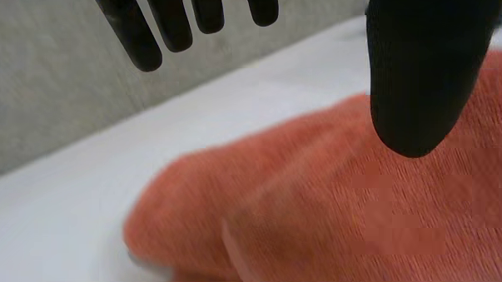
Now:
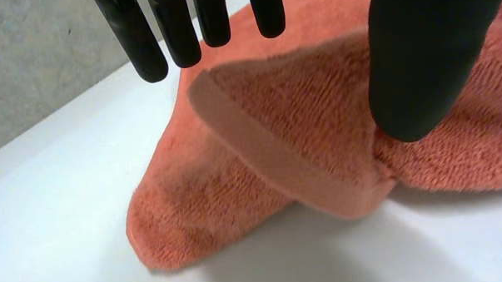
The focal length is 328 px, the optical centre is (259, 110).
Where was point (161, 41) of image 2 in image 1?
[99, 133]
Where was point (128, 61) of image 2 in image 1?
[56, 151]
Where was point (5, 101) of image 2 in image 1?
out of view
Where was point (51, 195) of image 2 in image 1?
out of view
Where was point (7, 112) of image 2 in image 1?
out of view
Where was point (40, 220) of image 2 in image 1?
out of view
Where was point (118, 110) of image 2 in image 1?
[11, 222]
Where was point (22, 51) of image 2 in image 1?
out of view
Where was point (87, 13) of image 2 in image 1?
[20, 96]
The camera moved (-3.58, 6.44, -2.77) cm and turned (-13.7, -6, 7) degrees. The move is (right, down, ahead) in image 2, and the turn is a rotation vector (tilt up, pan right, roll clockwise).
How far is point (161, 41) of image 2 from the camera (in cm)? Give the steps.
Match in image 1: (99, 133)
Lens distortion: small
Without the rotation = (99, 133) rotated by (13.7, 6, -7) degrees = (138, 72)
Shift in y = 72 − 41 = 31 px
Pixels from centre = 72 − 110 = -38 px
Depth = (focal length × move down − pixels from centre × move ahead) ÷ shift = (328 × 6.44 − (-38) × (-2.77)) ÷ 31 = (2112.32 − 105.26) ÷ 31 = 2007.06 ÷ 31 = 64.7 cm
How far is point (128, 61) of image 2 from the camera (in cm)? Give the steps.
Match in image 1: (56, 151)
Lens distortion: small
Without the rotation = (56, 151) rotated by (13.7, 6, -7) degrees = (104, 93)
Shift in y = 93 − 61 = 32 px
Pixels from centre = 93 − 110 = -17 px
Depth = (focal length × move down − pixels from centre × move ahead) ÷ shift = (328 × 6.44 − (-17) × (-2.77)) ÷ 32 = (2112.32 − 47.09) ÷ 32 = 2065.23 ÷ 32 = 64.5 cm
